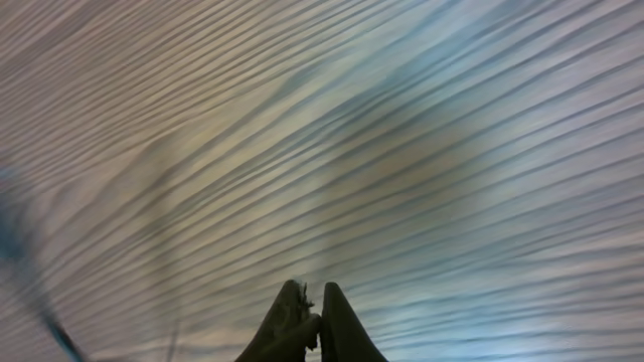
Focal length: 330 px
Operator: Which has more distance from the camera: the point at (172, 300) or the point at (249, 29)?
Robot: The point at (172, 300) sits farther back.
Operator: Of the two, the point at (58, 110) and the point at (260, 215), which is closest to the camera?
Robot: I'd say the point at (260, 215).
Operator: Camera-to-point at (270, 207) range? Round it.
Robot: Looks like 7 inches.
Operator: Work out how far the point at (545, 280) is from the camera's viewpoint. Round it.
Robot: Approximately 6 inches.
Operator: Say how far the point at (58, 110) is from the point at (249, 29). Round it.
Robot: Straight line: 6 inches.
